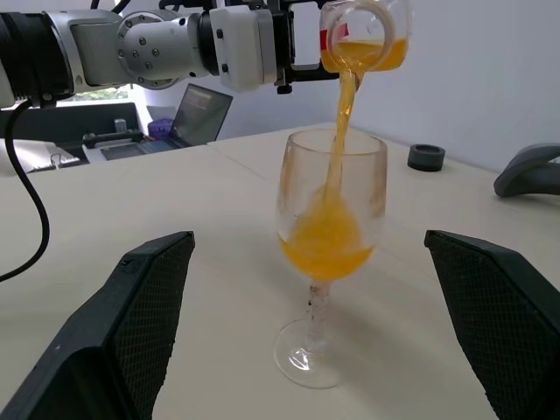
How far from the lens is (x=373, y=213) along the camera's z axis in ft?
0.650

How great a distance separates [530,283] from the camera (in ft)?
0.220

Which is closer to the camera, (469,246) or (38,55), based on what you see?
(469,246)

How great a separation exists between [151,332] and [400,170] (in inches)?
24.80

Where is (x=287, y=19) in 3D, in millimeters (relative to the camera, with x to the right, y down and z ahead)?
(9, -129, 233)

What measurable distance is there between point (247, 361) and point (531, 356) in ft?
0.757

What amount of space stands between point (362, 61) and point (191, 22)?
0.141 meters

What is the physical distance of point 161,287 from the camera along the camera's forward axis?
0.077 meters

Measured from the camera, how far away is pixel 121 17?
0.873 ft

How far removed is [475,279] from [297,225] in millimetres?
126

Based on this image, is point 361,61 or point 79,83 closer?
point 361,61

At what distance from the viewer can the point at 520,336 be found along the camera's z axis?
0.064 metres

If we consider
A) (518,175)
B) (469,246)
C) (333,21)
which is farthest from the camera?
(518,175)

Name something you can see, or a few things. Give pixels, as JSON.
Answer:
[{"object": "laptop", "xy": [196, 115]}]

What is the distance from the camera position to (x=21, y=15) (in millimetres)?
235

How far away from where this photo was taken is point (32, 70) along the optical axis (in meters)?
0.241

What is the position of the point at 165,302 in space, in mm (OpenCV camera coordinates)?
(-25, 21, 79)

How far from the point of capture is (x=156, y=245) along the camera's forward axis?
85 mm
